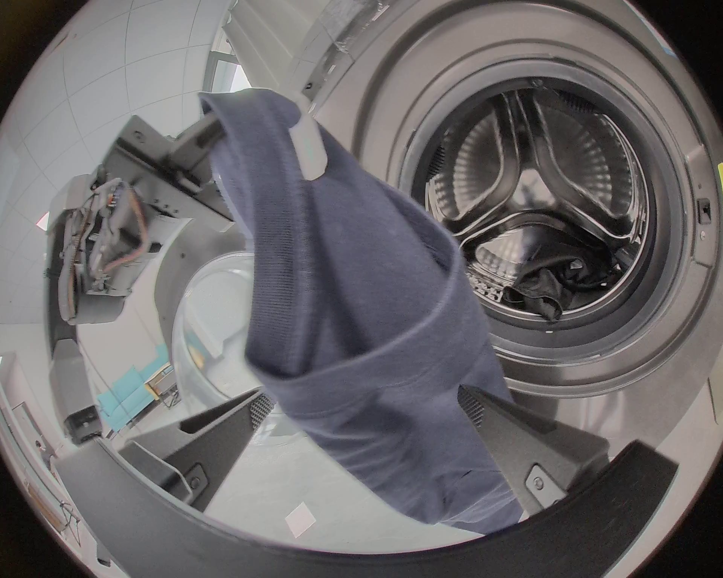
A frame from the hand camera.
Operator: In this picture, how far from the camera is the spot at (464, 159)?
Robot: Approximately 36.8 cm.
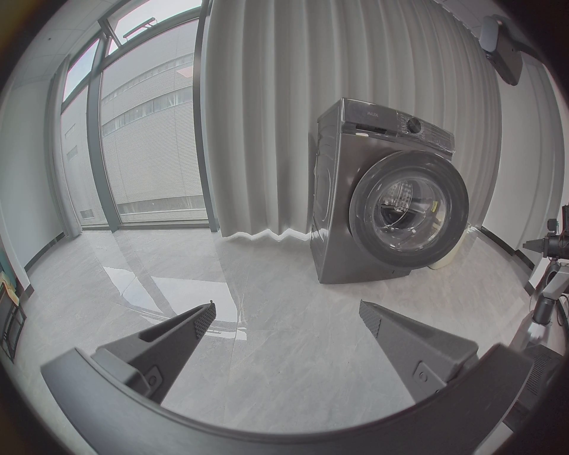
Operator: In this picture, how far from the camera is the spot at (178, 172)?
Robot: Approximately 114.8 cm.
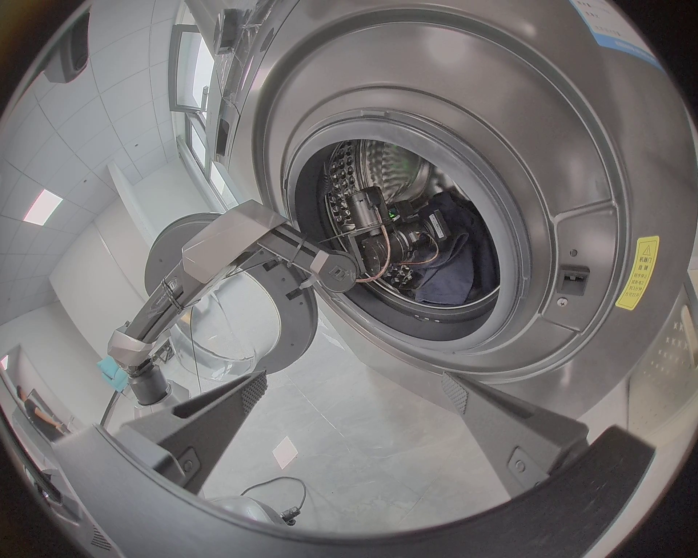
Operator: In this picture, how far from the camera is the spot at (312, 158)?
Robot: Approximately 17.4 cm.
